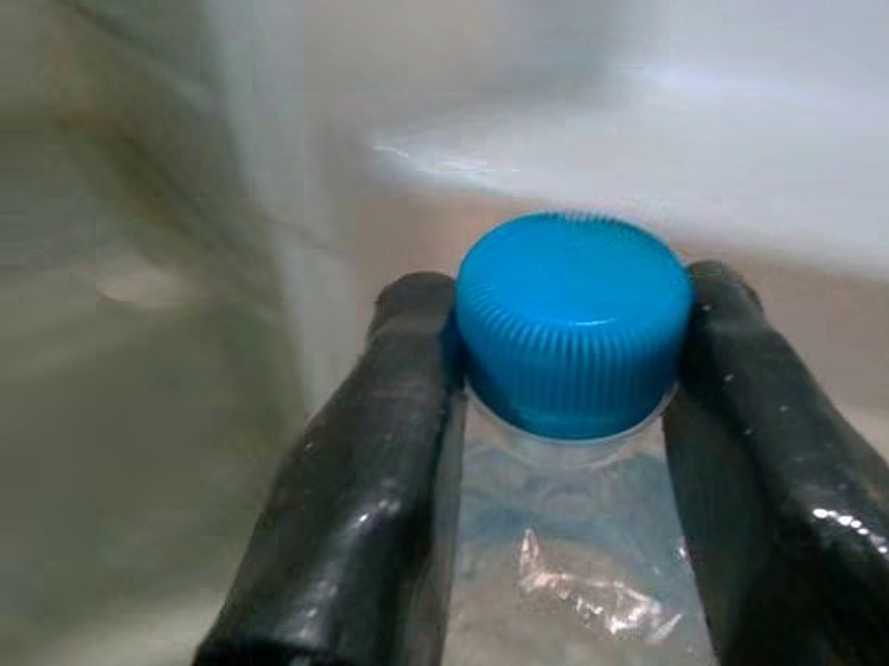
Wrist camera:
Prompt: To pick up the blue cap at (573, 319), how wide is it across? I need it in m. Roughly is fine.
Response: 0.03 meters

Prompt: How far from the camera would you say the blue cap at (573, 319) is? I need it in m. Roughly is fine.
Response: 0.08 meters

